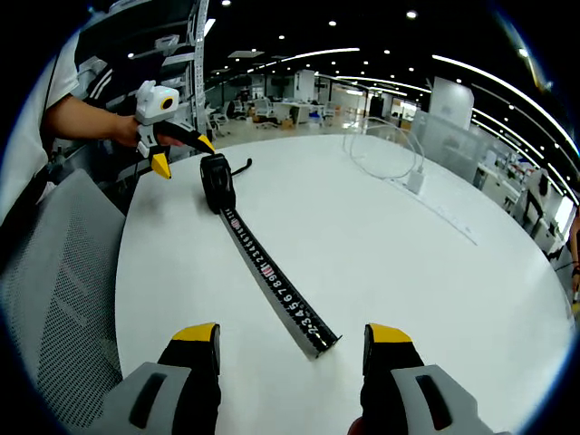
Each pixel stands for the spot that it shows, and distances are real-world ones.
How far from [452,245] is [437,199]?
0.587 ft

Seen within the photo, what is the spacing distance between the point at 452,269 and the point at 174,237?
424 mm

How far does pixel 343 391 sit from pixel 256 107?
5476 mm

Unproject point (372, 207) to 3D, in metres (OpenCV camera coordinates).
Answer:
(0.142, -0.040, 0.324)

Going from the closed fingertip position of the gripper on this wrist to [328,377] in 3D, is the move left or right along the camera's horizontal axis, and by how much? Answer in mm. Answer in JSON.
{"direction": "right", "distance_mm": 26}

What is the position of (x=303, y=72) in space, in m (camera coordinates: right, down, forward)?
(0.291, -4.549, 4.161)

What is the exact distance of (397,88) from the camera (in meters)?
4.022

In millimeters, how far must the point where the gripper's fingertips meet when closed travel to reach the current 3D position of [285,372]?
58

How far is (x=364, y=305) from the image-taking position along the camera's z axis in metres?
0.181

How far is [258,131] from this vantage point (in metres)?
3.787

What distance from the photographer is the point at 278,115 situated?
4.243 metres

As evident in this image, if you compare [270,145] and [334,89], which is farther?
[334,89]

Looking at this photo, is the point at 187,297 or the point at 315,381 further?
the point at 187,297

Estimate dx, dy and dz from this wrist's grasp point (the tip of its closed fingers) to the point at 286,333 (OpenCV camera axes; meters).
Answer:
(-0.010, 0.032, 0.032)

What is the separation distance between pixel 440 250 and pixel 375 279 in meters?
0.152

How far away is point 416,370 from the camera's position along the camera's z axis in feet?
0.159

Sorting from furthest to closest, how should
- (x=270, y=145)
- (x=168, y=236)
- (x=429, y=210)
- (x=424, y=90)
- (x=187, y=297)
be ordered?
(x=424, y=90)
(x=270, y=145)
(x=429, y=210)
(x=168, y=236)
(x=187, y=297)

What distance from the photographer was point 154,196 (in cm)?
34.5

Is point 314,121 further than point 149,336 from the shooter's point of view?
Yes

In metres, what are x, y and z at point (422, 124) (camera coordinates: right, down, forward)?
(0.775, -0.633, 0.823)

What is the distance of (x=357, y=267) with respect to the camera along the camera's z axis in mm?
220

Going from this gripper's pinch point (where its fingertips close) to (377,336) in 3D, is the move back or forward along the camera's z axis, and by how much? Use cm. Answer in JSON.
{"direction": "back", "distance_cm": 4.5}

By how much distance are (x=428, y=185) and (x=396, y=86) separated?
621.8 cm

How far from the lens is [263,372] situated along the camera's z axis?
0.417ft

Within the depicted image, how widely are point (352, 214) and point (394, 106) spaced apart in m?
6.231

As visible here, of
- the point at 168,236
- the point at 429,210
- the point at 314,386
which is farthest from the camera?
the point at 429,210

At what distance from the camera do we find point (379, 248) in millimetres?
246
